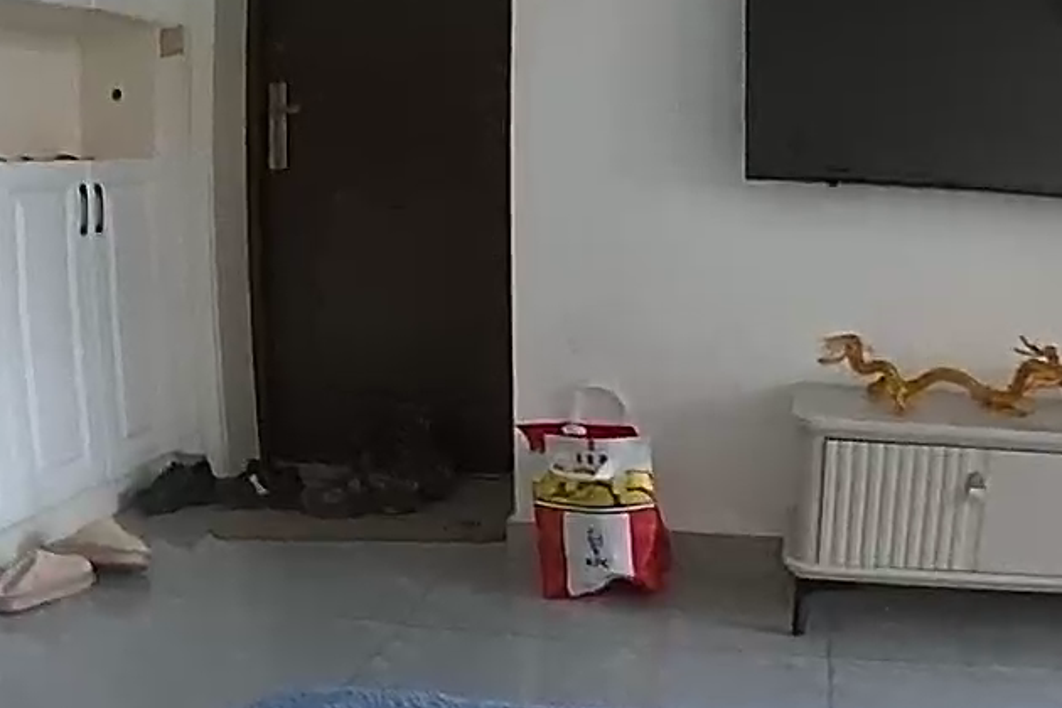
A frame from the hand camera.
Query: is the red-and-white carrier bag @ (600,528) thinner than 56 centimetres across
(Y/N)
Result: Y
